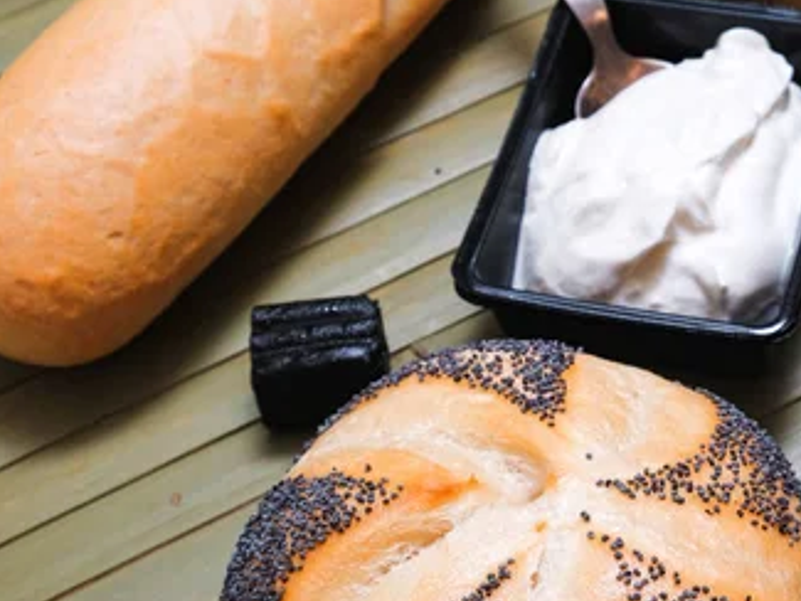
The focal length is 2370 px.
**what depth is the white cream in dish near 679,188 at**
Close to 459 mm.

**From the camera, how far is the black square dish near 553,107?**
Roughly 496 mm from the viewpoint.

